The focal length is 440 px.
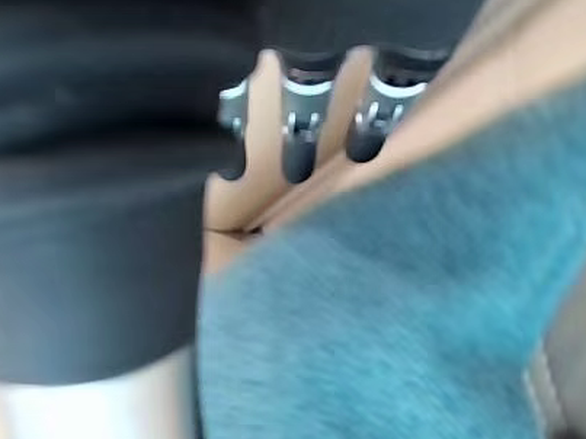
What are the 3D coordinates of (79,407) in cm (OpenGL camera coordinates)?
(-2.9, -2.5, -5.3)

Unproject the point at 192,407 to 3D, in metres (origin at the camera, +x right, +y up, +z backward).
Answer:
(-0.016, -0.030, -0.066)

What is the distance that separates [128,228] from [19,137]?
16 mm

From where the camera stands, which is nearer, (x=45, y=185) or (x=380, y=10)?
(x=45, y=185)

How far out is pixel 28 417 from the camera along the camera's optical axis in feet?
0.173

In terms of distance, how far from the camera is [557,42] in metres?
0.189

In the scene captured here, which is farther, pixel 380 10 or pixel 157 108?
pixel 380 10

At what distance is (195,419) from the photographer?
0.219 ft

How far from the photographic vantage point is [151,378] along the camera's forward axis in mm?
57

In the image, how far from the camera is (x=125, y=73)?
0.050 meters

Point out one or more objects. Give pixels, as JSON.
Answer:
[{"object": "cushion", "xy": [402, 351]}]

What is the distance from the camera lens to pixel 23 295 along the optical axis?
0.052 meters

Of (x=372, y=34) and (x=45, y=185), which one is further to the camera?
(x=372, y=34)

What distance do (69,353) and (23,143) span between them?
0.027 m

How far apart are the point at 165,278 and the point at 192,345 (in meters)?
0.012

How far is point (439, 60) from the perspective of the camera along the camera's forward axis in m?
0.100

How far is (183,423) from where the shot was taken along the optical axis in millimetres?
63
